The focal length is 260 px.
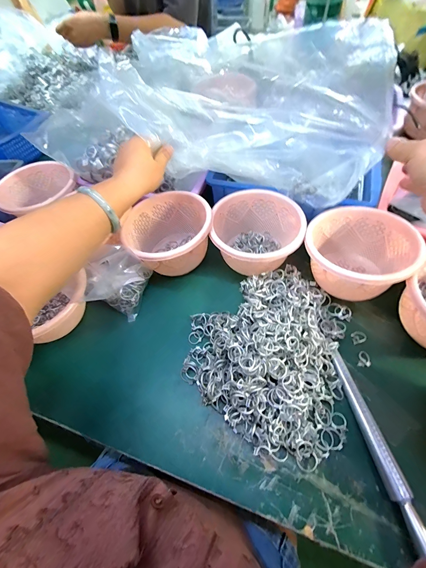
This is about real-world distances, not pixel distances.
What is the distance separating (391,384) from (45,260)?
1.441 feet

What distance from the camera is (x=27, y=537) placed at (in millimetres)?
165

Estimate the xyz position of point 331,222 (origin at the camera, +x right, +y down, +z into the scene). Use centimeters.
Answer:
(19.3, -10.0, 42.0)

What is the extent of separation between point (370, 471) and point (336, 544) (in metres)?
0.08

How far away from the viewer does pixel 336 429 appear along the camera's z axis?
12.29 inches

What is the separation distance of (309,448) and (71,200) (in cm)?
39.8

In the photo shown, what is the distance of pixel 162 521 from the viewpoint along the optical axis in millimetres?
218

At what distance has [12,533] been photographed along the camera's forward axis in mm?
163

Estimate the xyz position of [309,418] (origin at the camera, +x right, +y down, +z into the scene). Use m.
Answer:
(0.119, 0.166, 0.318)

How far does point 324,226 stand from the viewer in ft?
1.36

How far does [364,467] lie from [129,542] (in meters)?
0.26

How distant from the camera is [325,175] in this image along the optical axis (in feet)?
1.32

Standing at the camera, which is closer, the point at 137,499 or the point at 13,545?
the point at 13,545

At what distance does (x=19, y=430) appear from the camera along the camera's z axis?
0.730 feet

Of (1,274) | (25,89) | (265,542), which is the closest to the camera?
(1,274)

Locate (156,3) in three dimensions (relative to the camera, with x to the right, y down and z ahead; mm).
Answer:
(-193, -958, 882)

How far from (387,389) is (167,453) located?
291 millimetres

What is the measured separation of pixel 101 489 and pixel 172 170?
1.366 ft

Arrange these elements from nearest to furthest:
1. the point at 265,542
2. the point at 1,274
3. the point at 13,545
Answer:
the point at 13,545
the point at 1,274
the point at 265,542

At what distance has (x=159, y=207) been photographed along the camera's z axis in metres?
0.47

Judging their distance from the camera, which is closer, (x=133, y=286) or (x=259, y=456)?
(x=259, y=456)

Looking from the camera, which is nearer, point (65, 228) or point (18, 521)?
point (18, 521)

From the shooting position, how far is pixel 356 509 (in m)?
0.28
